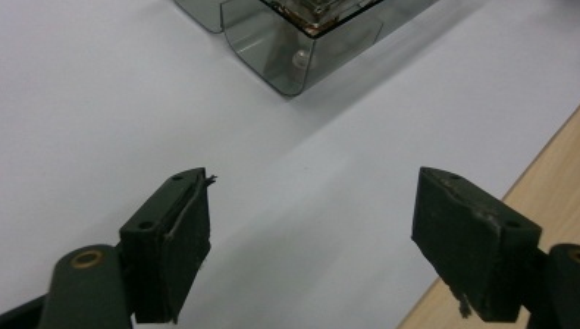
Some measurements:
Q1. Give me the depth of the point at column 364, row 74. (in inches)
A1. 7.5 inches.

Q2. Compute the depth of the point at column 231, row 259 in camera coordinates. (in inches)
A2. 4.9 inches.

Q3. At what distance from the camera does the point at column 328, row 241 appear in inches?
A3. 5.3 inches.

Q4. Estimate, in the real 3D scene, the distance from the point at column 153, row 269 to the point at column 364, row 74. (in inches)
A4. 6.4 inches.

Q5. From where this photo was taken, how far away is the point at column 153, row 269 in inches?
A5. 2.5 inches.

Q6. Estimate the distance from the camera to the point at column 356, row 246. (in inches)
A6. 5.3 inches.

